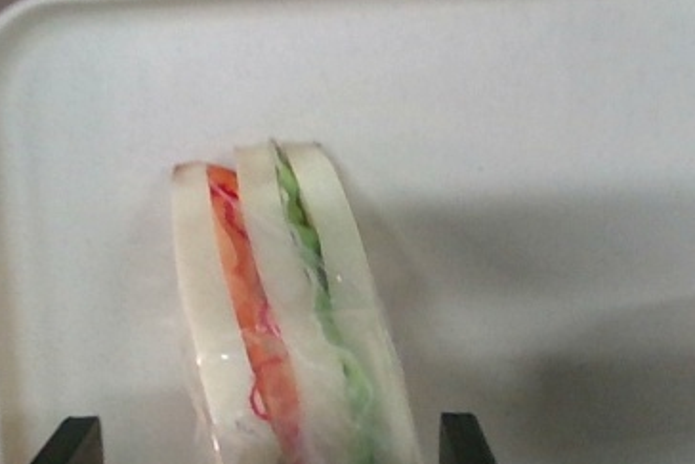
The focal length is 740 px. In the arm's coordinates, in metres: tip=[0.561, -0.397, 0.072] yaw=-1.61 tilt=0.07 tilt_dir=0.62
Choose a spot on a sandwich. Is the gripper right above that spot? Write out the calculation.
Sandwich: pixel (298, 367)
Spot straight below the gripper: (268, 389)
Offset right in the image: about 0.007 m
Offset up in the image: about 0.004 m
Image right, in the arm's axes = (cos(yaw), sin(yaw)) = (cos(-1.61), sin(-1.61)) = (-0.039, -0.999)
Image up, in the arm's axes = (-sin(yaw), cos(yaw)) = (0.999, -0.039)
Move = offset right * image right + offset up * image up = 0.007 * (-0.039, -0.999) + 0.004 * (0.999, -0.039) = (0.004, -0.007) m
Goal = tip + move = (0.561, -0.397) + (0.004, -0.007) = (0.565, -0.404) m
Distance to move = sqrt(0.004^2 + (-0.007)^2) = 0.008 m
Lined up (within 0.02 m)? 0.008 < 0.02, so yes
